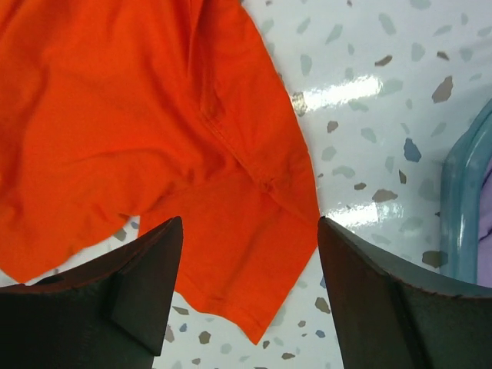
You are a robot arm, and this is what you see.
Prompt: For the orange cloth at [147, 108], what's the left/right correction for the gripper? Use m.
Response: left: 0.093 meters

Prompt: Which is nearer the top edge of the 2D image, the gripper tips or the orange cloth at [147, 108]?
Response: the orange cloth at [147, 108]

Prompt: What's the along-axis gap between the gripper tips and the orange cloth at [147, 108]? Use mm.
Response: roughly 148 millimeters

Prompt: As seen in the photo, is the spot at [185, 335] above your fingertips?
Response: no

